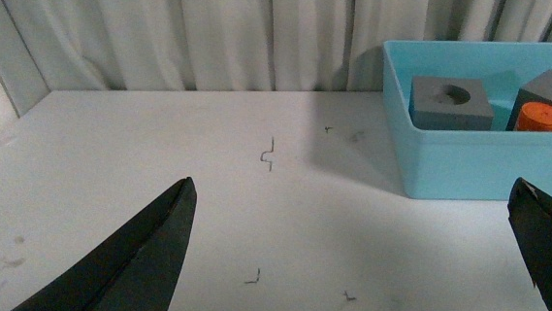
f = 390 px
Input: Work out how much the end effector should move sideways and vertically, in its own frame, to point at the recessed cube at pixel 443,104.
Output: Right 16 cm / down 17 cm.
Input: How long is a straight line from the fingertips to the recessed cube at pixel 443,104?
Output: 40 cm.
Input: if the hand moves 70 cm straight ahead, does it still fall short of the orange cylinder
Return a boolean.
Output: False
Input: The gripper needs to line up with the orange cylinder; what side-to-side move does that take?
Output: Right 26 cm.
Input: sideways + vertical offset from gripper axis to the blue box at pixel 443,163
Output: Right 14 cm / down 20 cm.
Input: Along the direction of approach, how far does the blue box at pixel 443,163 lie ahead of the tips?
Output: 25 cm.
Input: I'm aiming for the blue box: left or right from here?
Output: Right.
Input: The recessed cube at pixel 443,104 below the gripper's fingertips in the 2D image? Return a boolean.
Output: False.
